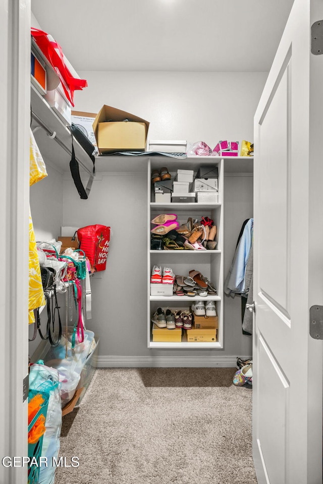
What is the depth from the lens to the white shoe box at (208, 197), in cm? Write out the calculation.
Edges: (195, 197), (218, 197)
Physical size parallel to the image plane ≈ 18.9 cm
Apparent size = 218 - 195 = 23 px
Focal length ≈ 260 px
Depth = focal length · physical size / apparent size = 260 · 18.9 / 23 = 213.7 cm
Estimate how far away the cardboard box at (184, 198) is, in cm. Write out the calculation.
Edges: (171, 197), (195, 197)
Physical size parallel to the image plane ≈ 20.3 cm
Apparent size = 195 - 171 = 24 px
Depth = focal length · physical size / apparent size = 260 · 20.3 / 24 = 219.9 cm
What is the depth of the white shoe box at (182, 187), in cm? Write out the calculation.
Edges: (172, 187), (189, 187)
Physical size parallel to the image plane ≈ 14.0 cm
Apparent size = 189 - 172 = 17 px
Depth = focal length · physical size / apparent size = 260 · 14.0 / 17 = 214.1 cm
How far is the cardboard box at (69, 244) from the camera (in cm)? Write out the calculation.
Edges: (57, 241), (76, 241)
Physical size parallel to the image plane ≈ 16.4 cm
Apparent size = 76 - 57 = 19 px
Depth = focal length · physical size / apparent size = 260 · 16.4 / 19 = 224.4 cm
